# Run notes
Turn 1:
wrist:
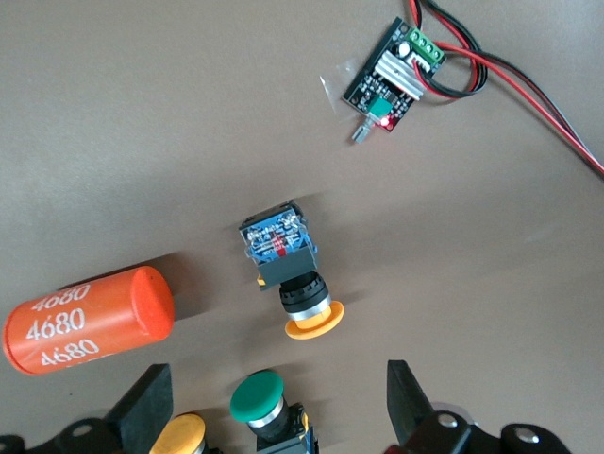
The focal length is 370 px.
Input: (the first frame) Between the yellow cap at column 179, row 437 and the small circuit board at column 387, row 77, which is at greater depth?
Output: yellow cap
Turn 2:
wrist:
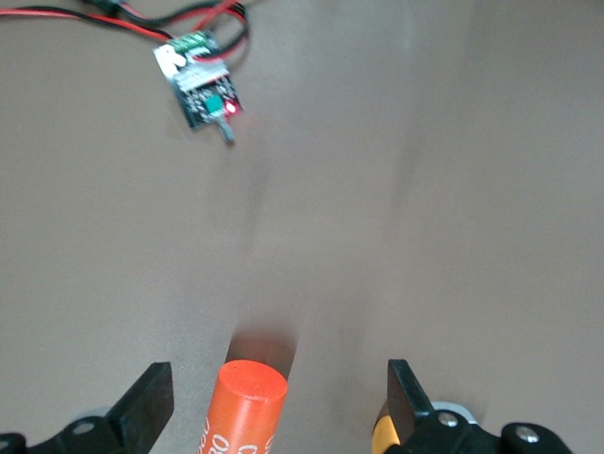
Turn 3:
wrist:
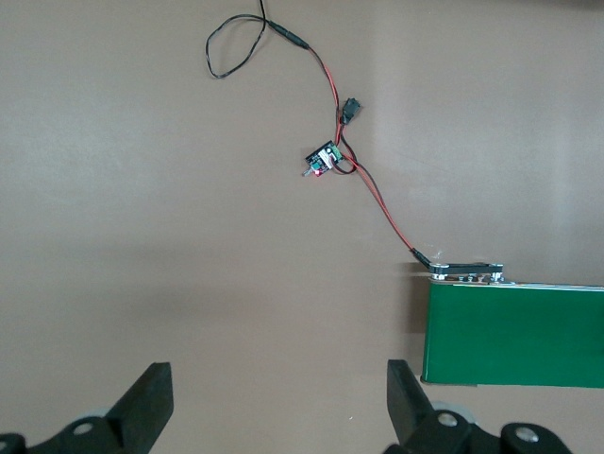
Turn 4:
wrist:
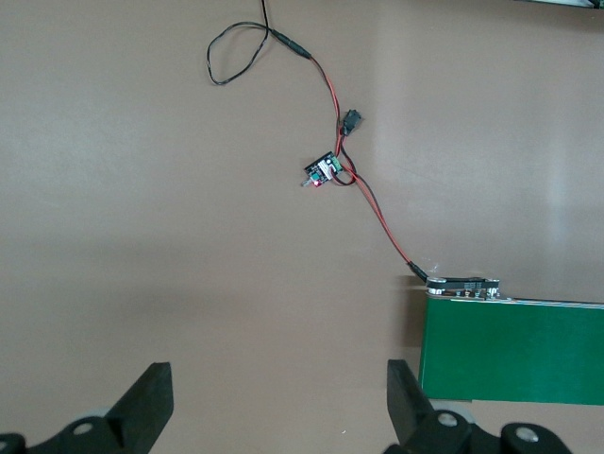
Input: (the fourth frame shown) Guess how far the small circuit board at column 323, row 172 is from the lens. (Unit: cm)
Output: 55.9
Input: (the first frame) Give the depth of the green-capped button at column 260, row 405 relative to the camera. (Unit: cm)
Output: 23.5
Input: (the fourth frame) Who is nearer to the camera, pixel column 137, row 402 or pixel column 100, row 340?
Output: pixel column 137, row 402
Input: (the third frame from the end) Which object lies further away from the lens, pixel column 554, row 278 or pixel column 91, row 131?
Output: pixel column 554, row 278
